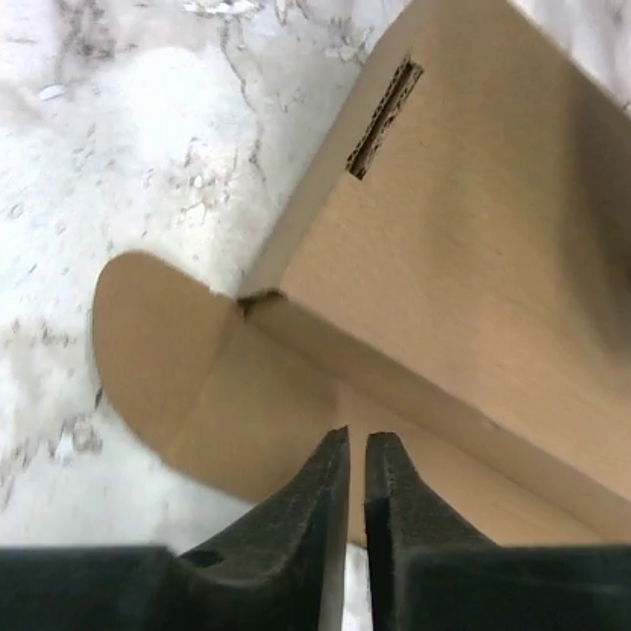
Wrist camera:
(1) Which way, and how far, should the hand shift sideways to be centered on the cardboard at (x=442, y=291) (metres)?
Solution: 0.020 m right to line up with the cardboard at (x=442, y=291).
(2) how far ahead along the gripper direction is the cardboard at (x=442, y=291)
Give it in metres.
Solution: 0.018 m or so.
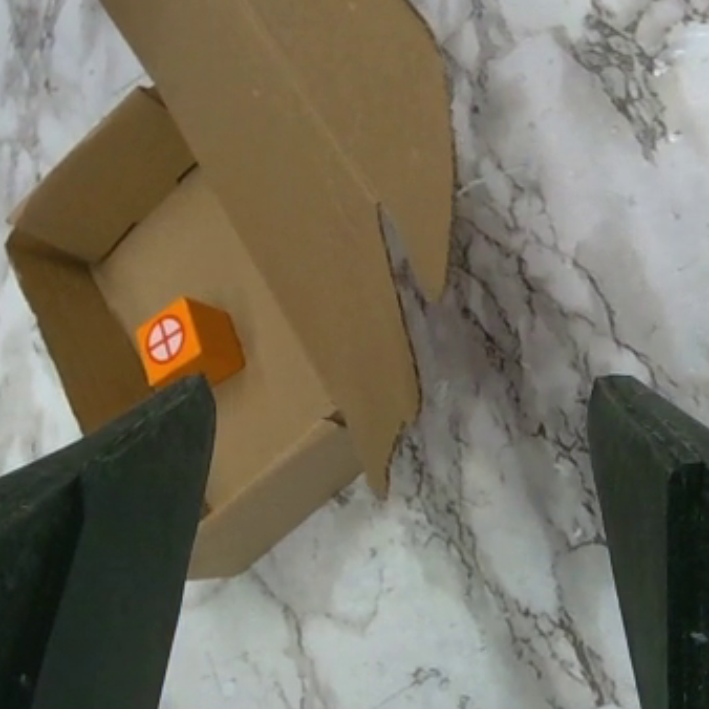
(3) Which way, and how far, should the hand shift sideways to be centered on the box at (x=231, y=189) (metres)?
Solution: 0.066 m left to line up with the box at (x=231, y=189).
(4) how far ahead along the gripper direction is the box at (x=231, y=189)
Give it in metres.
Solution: 0.139 m or so.
